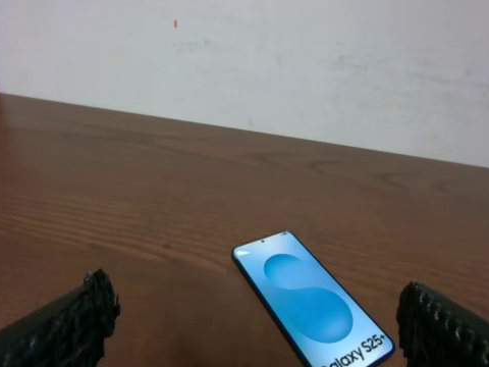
Operator: How far off are the gripper fingertips from the phone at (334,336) (m)? Tell me briefly.
Robot: The gap is 0.201 m.
